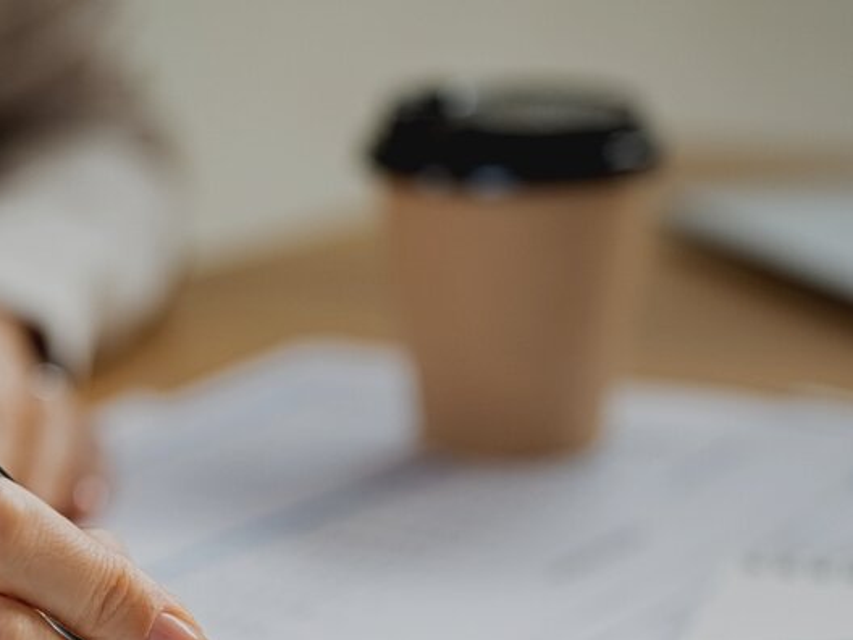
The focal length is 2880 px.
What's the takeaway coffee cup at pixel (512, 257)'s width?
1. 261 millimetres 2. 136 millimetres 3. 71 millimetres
3.
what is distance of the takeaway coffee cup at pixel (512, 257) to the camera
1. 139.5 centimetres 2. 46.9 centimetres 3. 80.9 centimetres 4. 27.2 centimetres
3.
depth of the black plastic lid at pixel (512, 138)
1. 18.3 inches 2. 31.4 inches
2.
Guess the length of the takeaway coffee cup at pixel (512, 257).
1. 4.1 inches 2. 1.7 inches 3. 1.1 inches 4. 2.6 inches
1.
